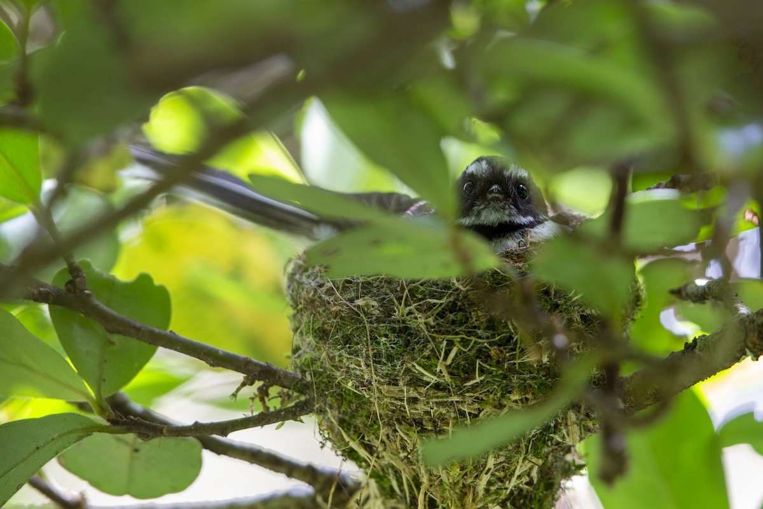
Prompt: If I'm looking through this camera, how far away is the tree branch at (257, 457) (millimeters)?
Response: approximately 209 mm

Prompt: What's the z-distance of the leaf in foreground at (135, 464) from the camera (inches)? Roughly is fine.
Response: approximately 8 in

